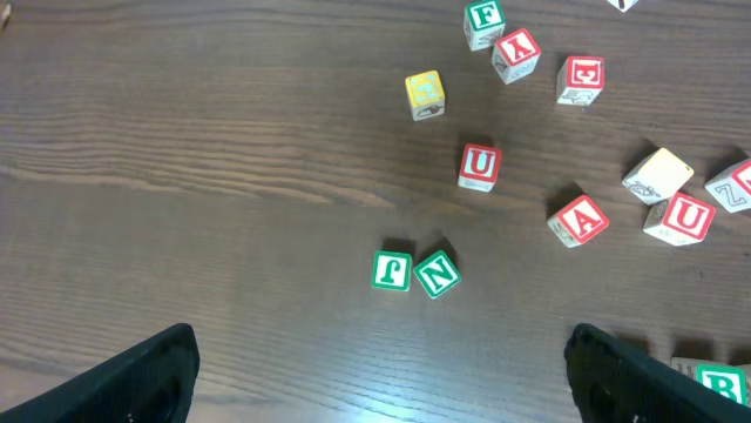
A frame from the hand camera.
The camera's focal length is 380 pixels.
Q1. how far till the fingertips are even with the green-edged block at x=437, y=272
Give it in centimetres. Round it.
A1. 19

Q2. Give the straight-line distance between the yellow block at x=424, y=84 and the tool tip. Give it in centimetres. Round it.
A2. 29

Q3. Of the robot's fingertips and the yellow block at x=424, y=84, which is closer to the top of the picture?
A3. the yellow block at x=424, y=84

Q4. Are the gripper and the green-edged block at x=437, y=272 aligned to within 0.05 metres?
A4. no

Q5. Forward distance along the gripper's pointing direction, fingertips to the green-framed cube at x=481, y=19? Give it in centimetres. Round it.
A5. 32

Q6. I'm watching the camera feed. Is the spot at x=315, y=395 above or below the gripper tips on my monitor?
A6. below

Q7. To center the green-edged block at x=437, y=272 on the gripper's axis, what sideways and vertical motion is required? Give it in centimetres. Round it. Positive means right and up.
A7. [5, -11]

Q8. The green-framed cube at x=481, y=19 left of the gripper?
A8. no

